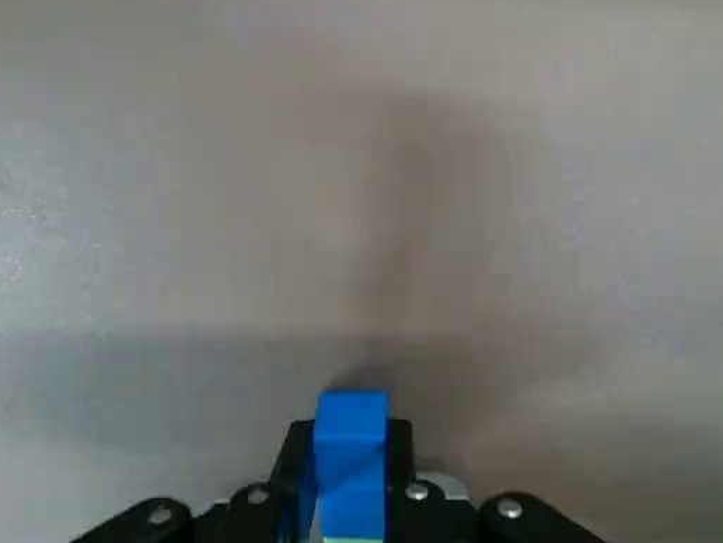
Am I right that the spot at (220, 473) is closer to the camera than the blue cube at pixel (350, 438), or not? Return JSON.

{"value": false}

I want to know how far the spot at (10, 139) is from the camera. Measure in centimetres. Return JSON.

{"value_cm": 13.1}

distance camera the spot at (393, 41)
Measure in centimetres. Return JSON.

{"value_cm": 11.6}

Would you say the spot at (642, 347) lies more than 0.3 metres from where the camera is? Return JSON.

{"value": false}

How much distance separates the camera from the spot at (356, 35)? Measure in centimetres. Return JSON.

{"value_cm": 11.6}

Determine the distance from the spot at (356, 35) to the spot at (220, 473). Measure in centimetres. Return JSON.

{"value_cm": 13.4}

